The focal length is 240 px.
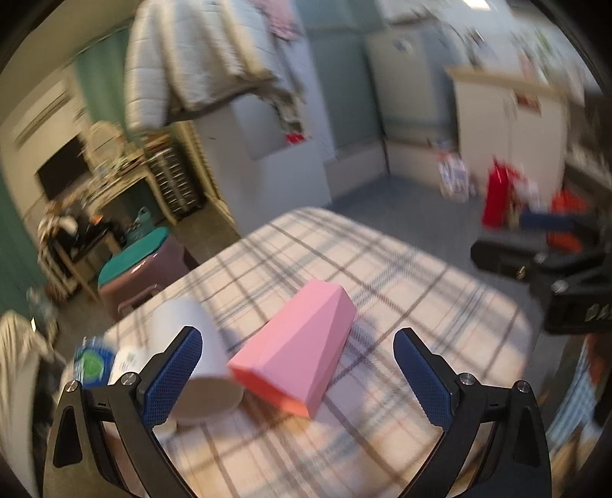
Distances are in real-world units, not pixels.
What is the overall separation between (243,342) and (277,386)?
0.112 m

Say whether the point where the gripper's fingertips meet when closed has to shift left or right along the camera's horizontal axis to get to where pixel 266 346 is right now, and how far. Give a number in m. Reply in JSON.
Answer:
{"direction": "left", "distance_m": 0.018}

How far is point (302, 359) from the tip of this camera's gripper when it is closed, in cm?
2.4

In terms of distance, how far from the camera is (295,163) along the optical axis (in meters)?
1.213

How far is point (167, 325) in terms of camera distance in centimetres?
17.1

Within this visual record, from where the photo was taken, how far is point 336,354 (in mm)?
154

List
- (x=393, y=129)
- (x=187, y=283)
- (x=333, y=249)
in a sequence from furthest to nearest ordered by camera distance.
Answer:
(x=393, y=129), (x=187, y=283), (x=333, y=249)

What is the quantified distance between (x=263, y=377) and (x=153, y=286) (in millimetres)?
613

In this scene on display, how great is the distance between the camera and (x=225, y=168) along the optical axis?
1031 millimetres

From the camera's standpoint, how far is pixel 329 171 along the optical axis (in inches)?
54.55

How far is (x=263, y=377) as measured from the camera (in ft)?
0.392

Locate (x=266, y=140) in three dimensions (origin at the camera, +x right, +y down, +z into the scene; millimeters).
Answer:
(-175, -695, 1206)

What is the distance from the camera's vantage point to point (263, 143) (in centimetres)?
119.0

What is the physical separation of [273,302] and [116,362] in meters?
0.183

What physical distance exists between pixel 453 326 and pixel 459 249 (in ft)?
3.040

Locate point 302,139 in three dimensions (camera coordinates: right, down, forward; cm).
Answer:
(3.2, -71.5, 123.8)

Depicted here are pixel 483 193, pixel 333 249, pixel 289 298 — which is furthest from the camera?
pixel 483 193

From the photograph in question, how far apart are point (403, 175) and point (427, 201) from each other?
0.405 meters

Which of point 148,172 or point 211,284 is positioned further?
point 148,172

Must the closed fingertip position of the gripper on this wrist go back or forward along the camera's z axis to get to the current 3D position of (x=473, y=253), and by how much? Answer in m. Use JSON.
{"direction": "back", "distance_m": 0.024}

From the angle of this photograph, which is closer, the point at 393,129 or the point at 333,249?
the point at 333,249

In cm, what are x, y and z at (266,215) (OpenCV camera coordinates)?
(-16.6, -25.6, 126.6)

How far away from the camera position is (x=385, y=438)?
0.120 m

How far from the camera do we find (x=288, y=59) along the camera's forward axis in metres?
0.845

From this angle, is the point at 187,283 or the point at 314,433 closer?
the point at 314,433

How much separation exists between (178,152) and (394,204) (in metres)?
1.862

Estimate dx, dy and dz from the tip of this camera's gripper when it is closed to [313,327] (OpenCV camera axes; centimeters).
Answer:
(1.1, 0.8, 1.8)
